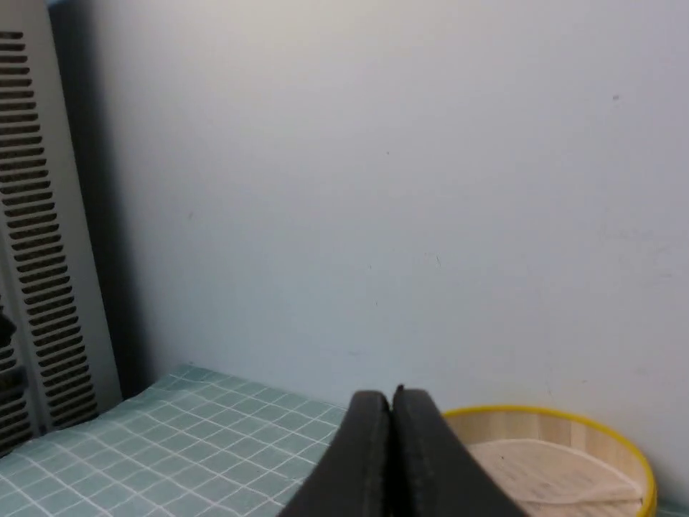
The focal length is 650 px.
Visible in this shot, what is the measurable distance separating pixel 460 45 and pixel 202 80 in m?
0.437

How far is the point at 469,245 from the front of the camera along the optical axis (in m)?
0.717

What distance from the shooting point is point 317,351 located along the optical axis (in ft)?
3.058

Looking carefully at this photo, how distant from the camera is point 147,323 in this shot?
4.062ft

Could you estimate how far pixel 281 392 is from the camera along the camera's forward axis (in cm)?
104.1

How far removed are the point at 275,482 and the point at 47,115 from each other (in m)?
0.706

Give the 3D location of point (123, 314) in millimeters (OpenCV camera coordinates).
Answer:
(-432, 111, 1294)

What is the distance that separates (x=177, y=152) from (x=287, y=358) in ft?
1.211

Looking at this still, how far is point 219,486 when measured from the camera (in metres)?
0.795

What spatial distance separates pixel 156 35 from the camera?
3.321ft

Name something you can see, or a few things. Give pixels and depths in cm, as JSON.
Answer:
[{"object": "louvred panel", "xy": [3, 215], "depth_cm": 102.7}, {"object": "basket", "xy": [540, 431], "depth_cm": 71.2}]

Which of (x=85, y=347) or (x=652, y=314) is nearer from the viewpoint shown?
(x=652, y=314)

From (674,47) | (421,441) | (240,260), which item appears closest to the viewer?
(421,441)

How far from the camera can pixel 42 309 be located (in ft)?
3.536

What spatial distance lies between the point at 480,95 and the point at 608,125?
0.446 feet

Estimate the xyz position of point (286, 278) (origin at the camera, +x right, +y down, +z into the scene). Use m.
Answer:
(-0.084, 0.028, 0.938)

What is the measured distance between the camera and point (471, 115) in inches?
26.78

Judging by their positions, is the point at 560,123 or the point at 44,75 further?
the point at 44,75
